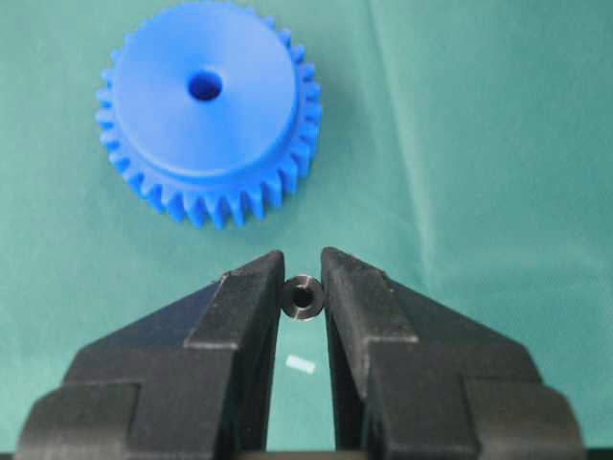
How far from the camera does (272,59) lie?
23.6 centimetres

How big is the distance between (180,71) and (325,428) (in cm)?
15.2

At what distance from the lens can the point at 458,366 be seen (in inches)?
3.30

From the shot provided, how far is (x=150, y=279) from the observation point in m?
0.264

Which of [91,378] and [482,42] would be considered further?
[482,42]

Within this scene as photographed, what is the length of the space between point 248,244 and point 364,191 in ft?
0.181

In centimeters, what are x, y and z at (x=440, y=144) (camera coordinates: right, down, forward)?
(6.0, -4.2, 27.3)

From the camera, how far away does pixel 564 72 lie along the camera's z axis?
27.8 centimetres

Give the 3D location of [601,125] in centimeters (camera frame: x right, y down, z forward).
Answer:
(13.2, -5.0, 27.5)

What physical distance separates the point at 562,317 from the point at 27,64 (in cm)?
25.8

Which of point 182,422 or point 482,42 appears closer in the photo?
point 182,422

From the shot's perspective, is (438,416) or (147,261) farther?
(147,261)

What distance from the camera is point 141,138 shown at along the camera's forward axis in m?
0.228

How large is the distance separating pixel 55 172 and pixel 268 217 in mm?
96

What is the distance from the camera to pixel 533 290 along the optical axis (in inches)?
10.33

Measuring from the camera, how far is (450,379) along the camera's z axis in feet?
0.266

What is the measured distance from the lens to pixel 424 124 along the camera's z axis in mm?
274

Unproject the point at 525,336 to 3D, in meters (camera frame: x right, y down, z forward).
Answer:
(0.092, 0.040, 0.258)

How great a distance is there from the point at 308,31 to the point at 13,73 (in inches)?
5.27

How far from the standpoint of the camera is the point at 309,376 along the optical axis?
25.9cm

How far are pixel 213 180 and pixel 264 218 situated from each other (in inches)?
1.72
